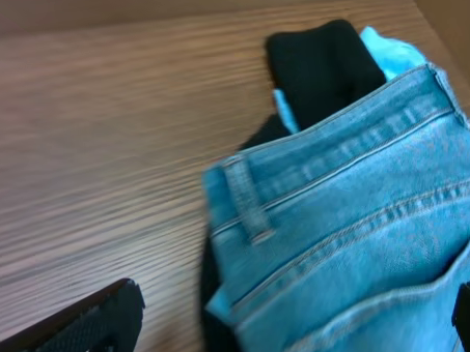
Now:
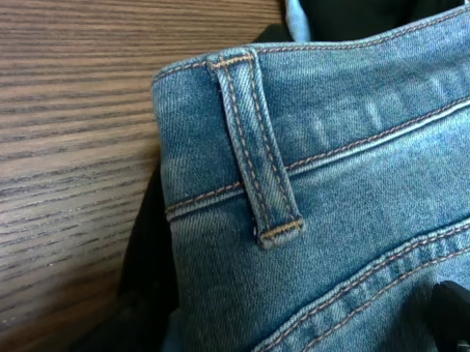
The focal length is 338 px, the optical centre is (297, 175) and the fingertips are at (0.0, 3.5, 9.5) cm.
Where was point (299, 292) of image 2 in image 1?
[272, 264]
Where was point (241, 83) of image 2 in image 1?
[236, 171]
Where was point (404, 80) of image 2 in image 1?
[325, 150]
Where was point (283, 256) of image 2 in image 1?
[262, 248]
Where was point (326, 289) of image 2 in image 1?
[285, 263]
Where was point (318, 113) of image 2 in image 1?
[276, 178]
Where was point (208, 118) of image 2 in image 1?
[223, 190]
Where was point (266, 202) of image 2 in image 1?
[250, 224]
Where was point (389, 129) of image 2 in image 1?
[316, 179]
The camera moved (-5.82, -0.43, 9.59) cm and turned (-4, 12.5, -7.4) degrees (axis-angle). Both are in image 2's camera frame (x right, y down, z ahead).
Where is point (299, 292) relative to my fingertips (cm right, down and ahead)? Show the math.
In image 1: (272, 264)
Lens distortion: small
Without the rotation = (272, 264) rotated by (4, -12.5, 7.4) degrees = (186, 234)
Shift in x = 186 - 299 = -113 px
Pixels from centre = 186 - 297 = -111 px
Depth = (focal length * move right - pixels from centre * move ahead) / shift = (338 * (-5.82) - (-111) * 9.59) / (-113) = (-1967.16 - (-1064.49)) / (-113) = -902.67 / (-113) = 8.0 cm
Right of the camera = (x - centre x) * depth / focal length = (299 - 297) * 8.0 / 338 = 0.0 cm
Down from the camera = (y - centre y) * depth / focal length = (292 - 175) * 8.0 / 338 = 2.8 cm
From the fingertips = (right, down, depth) - fingertips = (0.0, 2.8, 8.0) - (0.0, 3.5, 9.5) = (0.0, -0.7, -1.5) cm
Between the fingers? maybe
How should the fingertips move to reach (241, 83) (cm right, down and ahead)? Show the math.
In image 1: (236, 171)
Lens distortion: small
Without the rotation = (236, 171) rotated by (4, -12.5, 7.4) degrees = (158, 133)
Shift in x = 158 - 241 = -83 px
Pixels from centre = 158 - 297 = -139 px
Depth = (focal length * move right - pixels from centre * move ahead) / shift = (338 * (-5.82) - (-139) * 9.59) / (-83) = (-1967.16 - (-1333.01)) / (-83) = -634.15 / (-83) = 7.6 cm
Right of the camera = (x - centre x) * depth / focal length = (241 - 297) * 7.6 / 338 = -1.3 cm
Down from the camera = (y - centre y) * depth / focal length = (83 - 175) * 7.6 / 338 = -2.1 cm
From the fingertips = (right, down, depth) - fingertips = (-1.3, -2.1, 7.6) - (0.0, 3.5, 9.5) = (-1.3, -5.6, -1.9) cm
Between the fingers? no
